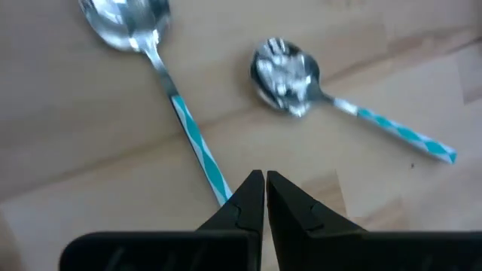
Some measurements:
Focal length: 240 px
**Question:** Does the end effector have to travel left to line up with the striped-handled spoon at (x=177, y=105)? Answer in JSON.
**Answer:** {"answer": true}

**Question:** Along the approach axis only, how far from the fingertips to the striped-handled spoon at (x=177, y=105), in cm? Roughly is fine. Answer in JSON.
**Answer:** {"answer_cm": 2}

